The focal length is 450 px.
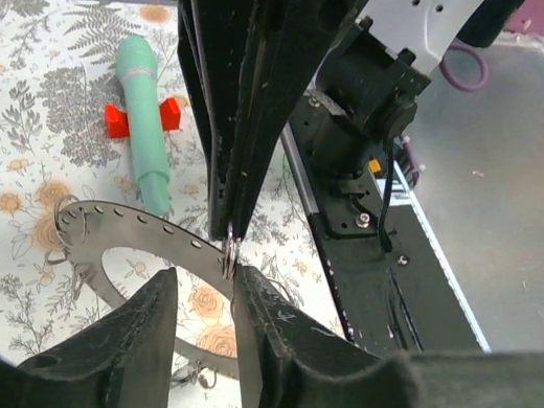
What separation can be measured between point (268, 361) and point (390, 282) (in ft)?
1.262

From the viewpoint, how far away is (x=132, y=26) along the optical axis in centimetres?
57.2

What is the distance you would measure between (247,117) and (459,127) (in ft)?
1.824

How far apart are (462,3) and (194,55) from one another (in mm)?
285

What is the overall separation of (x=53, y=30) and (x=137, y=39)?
12.0 centimetres

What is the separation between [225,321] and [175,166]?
17.0 centimetres

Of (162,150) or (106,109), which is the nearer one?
(162,150)

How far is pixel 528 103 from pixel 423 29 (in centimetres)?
41.8

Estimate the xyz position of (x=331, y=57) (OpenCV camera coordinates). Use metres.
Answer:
(0.049, -0.127, 0.405)

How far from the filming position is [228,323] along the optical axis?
367mm

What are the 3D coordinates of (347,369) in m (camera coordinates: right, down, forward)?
(0.011, 0.025, 0.070)

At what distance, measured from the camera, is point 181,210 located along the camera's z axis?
0.421 meters

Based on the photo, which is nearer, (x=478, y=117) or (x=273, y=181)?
(x=273, y=181)

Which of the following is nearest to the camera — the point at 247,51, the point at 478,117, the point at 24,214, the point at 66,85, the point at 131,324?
the point at 131,324

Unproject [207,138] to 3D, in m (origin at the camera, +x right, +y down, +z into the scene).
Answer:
(-0.024, -0.023, 0.161)

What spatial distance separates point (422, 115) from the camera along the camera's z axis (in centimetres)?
61.5

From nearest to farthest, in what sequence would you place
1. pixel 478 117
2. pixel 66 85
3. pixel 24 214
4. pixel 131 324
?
pixel 131 324, pixel 24 214, pixel 66 85, pixel 478 117

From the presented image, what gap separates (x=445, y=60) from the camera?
710mm

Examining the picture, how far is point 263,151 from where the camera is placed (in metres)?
0.135

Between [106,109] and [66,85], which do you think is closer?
[106,109]

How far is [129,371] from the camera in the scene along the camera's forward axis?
63 millimetres

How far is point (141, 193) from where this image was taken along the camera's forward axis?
39.0 centimetres

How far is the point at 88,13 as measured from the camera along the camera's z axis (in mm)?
566
